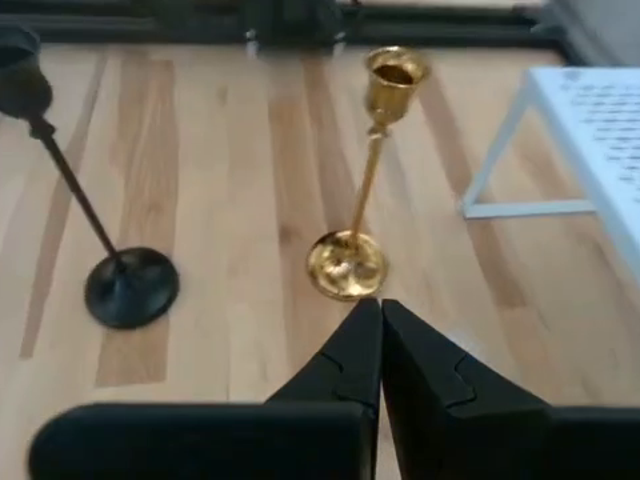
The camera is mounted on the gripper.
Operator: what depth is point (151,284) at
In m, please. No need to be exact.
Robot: About 0.33m.
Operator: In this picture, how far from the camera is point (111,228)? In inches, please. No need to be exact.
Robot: About 14in.
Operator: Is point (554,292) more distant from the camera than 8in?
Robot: Yes.
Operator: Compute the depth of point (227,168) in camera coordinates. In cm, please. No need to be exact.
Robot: About 42cm.
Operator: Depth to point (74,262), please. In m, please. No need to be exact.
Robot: About 0.35m.
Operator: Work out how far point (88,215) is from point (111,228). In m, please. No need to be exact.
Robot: About 0.12m.
